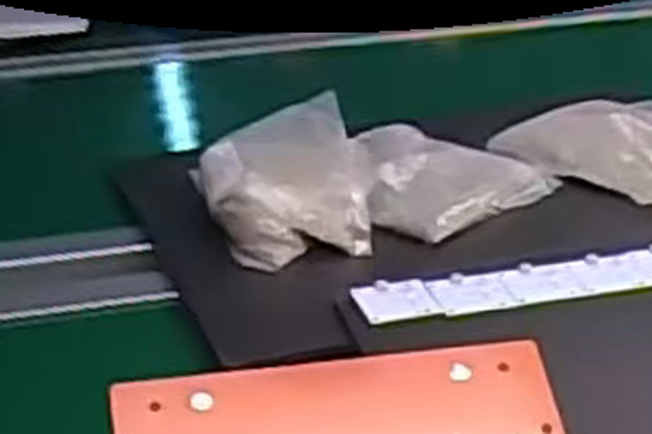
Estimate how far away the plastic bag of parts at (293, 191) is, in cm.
94.6
